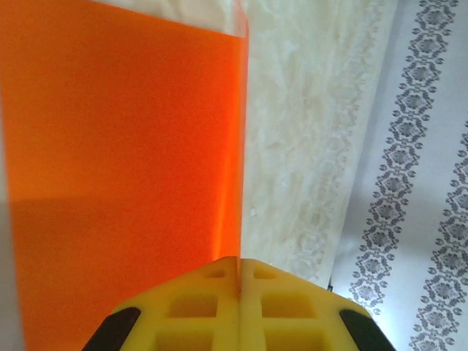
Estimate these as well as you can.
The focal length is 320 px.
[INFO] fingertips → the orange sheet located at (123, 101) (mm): 62
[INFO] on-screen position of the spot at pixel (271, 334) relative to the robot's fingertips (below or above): below
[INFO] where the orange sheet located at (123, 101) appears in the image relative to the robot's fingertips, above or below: above
